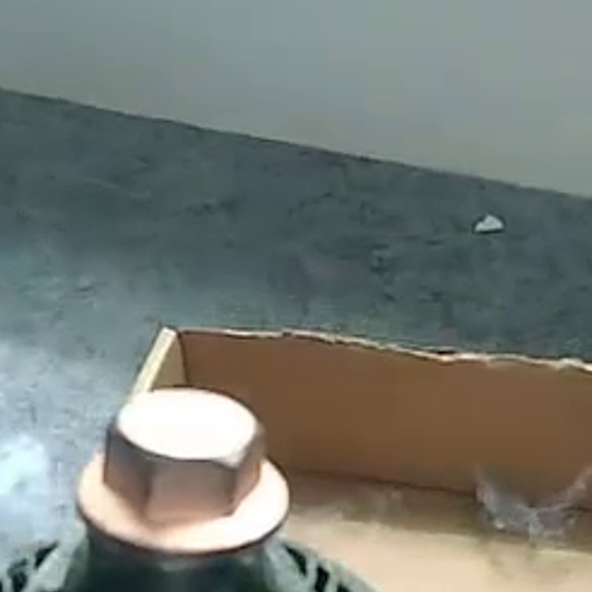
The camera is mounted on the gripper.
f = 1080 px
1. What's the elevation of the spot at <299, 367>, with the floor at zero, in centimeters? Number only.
4.4
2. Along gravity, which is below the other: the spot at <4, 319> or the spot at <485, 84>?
spot at <4, 319>
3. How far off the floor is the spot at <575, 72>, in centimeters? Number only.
4.8
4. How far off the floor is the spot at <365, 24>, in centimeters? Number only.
5.5
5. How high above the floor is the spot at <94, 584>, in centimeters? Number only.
14.1
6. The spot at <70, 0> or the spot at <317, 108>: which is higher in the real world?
spot at <70, 0>
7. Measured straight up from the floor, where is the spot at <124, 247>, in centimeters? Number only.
0.0
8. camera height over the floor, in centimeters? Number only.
23.0
